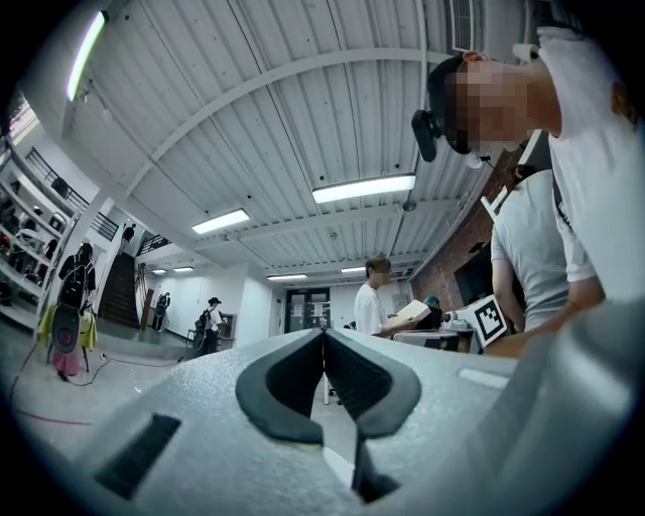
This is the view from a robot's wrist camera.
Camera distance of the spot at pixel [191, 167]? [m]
~1.614m.
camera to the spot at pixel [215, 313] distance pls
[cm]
~302.4cm.
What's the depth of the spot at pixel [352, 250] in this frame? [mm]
~3954mm.
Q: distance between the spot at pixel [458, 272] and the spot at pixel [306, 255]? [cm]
~354.4cm.
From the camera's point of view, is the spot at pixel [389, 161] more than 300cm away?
No.
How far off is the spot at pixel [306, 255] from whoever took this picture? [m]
~4.179m.
